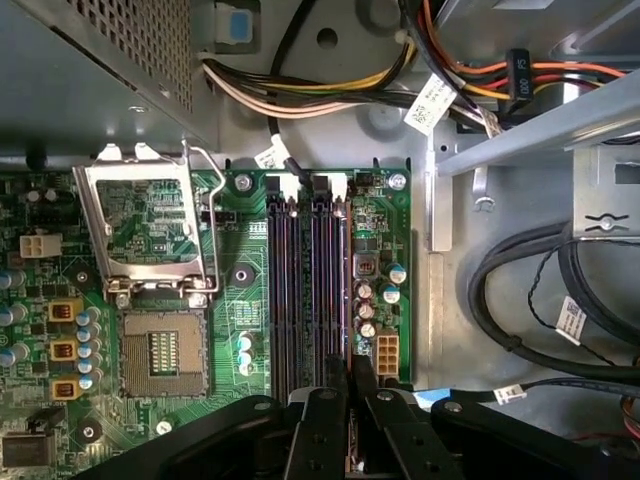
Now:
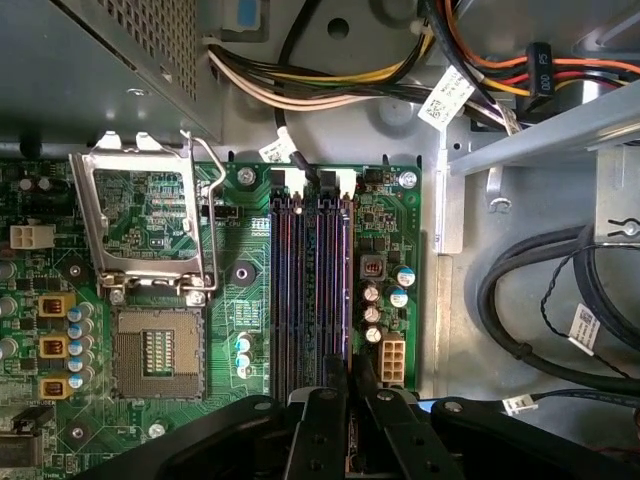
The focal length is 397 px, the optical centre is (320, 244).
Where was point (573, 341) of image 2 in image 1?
[560, 332]
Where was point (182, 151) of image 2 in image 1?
[180, 159]
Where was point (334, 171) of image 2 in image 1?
[326, 176]
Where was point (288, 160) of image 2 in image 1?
[282, 166]
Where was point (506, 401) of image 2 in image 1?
[497, 391]
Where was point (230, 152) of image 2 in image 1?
[227, 160]
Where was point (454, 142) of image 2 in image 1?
[441, 144]
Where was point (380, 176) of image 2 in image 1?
[370, 179]
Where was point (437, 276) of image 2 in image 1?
[429, 273]
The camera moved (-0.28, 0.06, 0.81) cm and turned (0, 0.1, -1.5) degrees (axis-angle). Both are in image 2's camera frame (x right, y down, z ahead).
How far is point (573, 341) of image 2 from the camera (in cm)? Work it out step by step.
Match in image 1: (560, 332)
Lens distortion: small
Corrected for the turn = (560, 332) rotated by (0, -0.1, 1.5) degrees = (557, 338)
Parallax in x = 557 - 573 = -16 px
Pixels from centre = 557 - 320 = 237 px
Depth = (focal length * move right - pixels from centre * move ahead) / parallax = (397 * (-0.28) - 237 * 0.81) / (-16) = (-111.16 - 191.97) / (-16) = -303.13 / (-16) = 18.9 cm
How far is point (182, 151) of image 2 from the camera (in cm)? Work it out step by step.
Match in image 1: (180, 159)
Lens distortion: small
Corrected for the turn = (180, 159) rotated by (0, -0.1, 1.5) degrees = (181, 155)
Parallax in y = 155 - 151 = 4 px, too small to triangulate
Estimated depth ~ 14.9 cm
